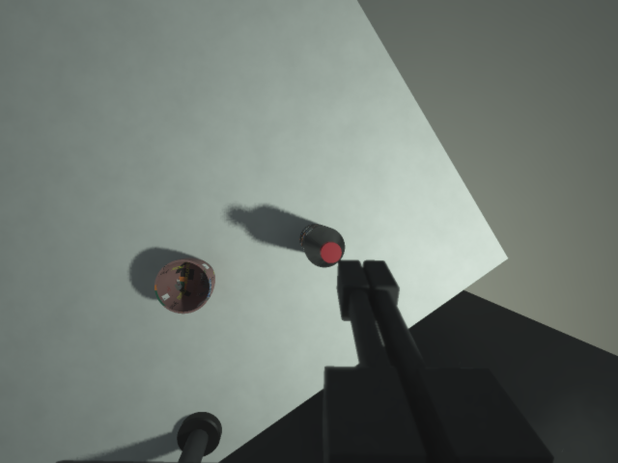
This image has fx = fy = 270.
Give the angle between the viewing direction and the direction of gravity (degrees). ~6 deg.
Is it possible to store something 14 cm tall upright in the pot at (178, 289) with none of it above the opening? No.
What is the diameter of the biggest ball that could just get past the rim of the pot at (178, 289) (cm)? ~9 cm.
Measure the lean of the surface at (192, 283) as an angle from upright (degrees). ~90 deg.
